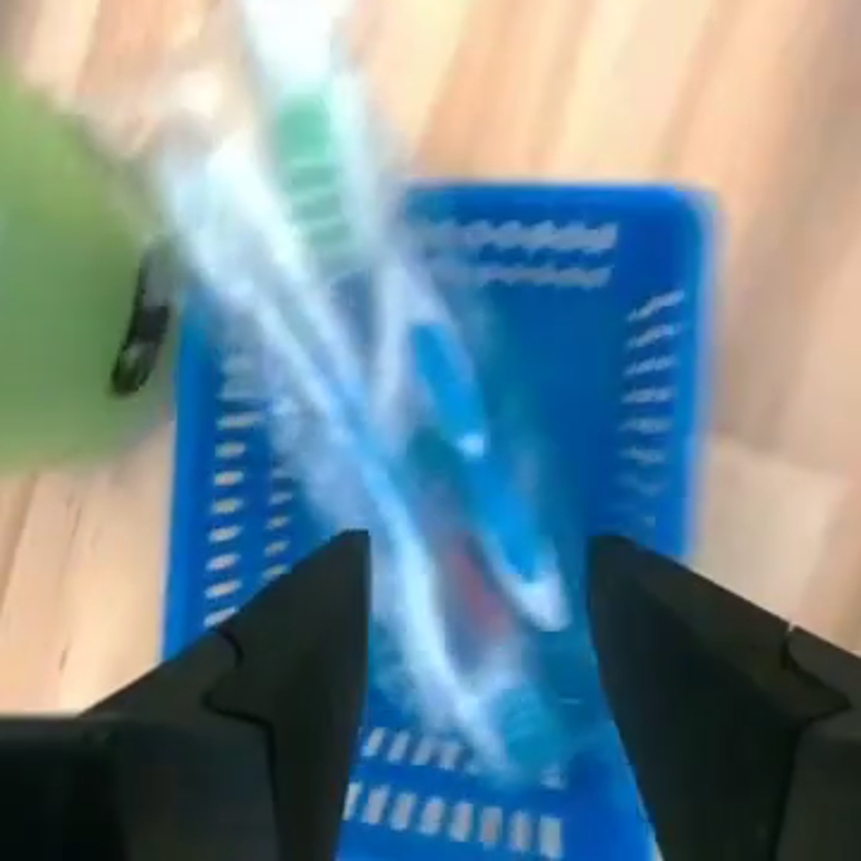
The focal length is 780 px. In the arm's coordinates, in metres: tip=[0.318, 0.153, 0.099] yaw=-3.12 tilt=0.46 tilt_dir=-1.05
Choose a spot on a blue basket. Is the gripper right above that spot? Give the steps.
Blue basket: pixel (589, 254)
Where the gripper would land: (531, 534)
Offset right in the image ≈ 0.014 m
Offset up in the image ≈ 0.066 m
Image right, in the arm's axes = (cos(yaw), sin(yaw)) = (cos(-3.12), sin(-3.12)) = (-1.000, -0.022)
Image up, in the arm's axes = (-sin(yaw), cos(yaw)) = (0.022, -1.000)
Move = offset right · image right + offset up · image up = 0.014 · (-1.000, -0.022) + 0.066 · (0.022, -1.000) = (-0.013, -0.066) m
Target = tip + move = (0.318, 0.153) + (-0.013, -0.066) = (0.305, 0.087) m
Distance to move = √((-0.013)² + (-0.066)²) = 0.067 m
Lined up (within 0.02 m)? 0.067 ≥ 0.02, so no
